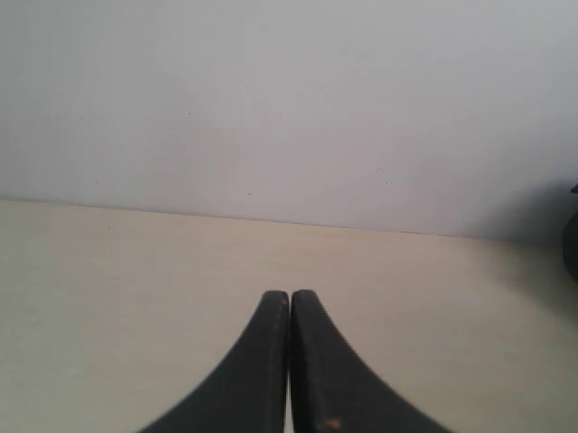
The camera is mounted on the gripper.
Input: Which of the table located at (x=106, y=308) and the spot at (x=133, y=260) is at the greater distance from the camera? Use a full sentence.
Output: Given the table located at (x=106, y=308) and the spot at (x=133, y=260), the farther one from the lens is the spot at (x=133, y=260).
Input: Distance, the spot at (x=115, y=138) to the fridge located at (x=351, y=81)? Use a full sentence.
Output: No fridge in view, so I can't say.
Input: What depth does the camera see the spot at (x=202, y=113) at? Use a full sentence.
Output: The image puts the spot at (x=202, y=113) at a depth of 66.8 cm.
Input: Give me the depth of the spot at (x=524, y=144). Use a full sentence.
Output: The estimated depth of the spot at (x=524, y=144) from the camera is 63.8 cm.
